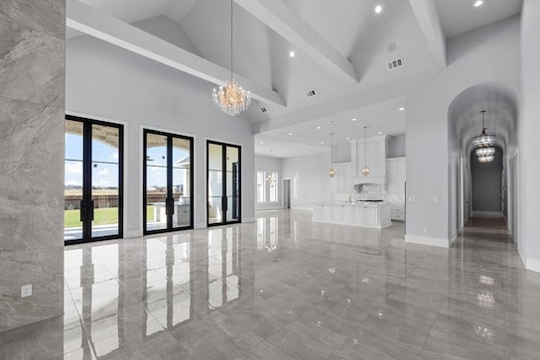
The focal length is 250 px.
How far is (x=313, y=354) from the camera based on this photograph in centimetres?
190

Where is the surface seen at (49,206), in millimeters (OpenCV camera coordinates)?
(-2199, 276, 2568)

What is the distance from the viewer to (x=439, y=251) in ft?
16.9

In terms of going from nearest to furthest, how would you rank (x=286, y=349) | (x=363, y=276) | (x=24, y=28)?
(x=286, y=349) < (x=24, y=28) < (x=363, y=276)

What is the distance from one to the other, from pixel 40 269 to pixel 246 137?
832 cm

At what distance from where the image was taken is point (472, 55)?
5.29 meters

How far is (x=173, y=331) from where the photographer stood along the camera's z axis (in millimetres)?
2281

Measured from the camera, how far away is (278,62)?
772 cm

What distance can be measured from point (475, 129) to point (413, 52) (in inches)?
239

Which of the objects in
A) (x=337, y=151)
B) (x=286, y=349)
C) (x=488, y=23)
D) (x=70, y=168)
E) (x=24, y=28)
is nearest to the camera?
(x=286, y=349)

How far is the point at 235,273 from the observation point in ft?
12.8

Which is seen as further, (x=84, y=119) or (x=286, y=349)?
(x=84, y=119)

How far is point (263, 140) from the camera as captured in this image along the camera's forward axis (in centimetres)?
1164

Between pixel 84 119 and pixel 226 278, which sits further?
pixel 84 119

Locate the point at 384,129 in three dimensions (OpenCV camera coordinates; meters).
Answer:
(4.48, -1.95, 9.76)

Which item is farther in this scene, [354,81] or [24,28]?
[354,81]

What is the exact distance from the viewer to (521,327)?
7.32ft

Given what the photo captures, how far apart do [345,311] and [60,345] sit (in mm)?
2605

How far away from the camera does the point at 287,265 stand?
4293 millimetres

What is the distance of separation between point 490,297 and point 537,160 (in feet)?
8.38

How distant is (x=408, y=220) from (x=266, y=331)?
527 cm

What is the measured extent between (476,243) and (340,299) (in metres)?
5.29

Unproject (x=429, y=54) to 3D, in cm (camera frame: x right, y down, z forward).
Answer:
(354, -278, 560)
